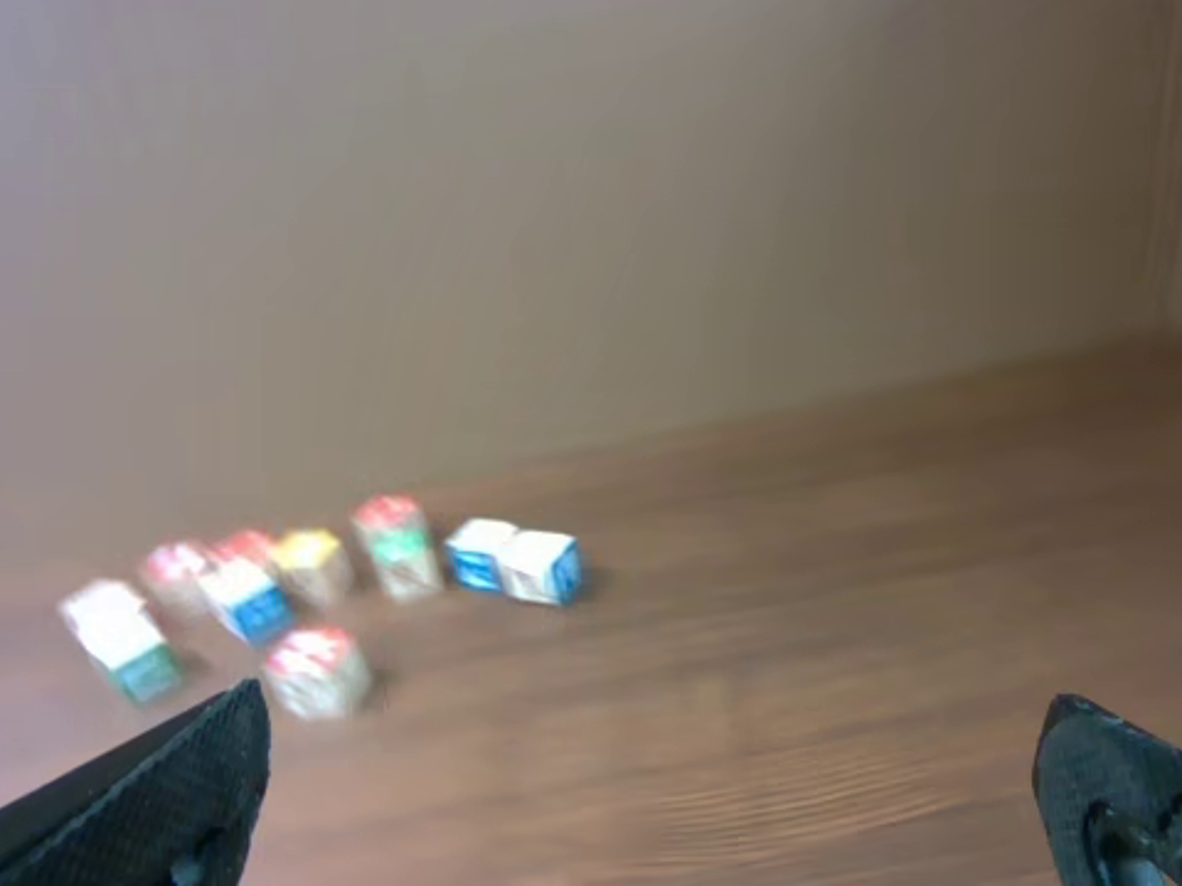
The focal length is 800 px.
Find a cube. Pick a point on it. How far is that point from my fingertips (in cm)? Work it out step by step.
Where the fingertips would meet: at (650, 733), depth ~ 9.5 cm
Cube: at (476, 545), depth ~ 47.0 cm
Ahead = object depth - fingertip depth = 47.0 - 9.5 = 37.5 cm
Right of the fingertips ~ -10.3 cm
Down from the fingertips ~ 2.7 cm
Distance = sqrt(ahead**2 + right**2 + down**2) = sqrt(37.5**2 + (-10.3)**2 + 2.7**2) = 39.0 cm
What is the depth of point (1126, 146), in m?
0.596
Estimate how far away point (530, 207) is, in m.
0.557
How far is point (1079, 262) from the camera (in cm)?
63.1
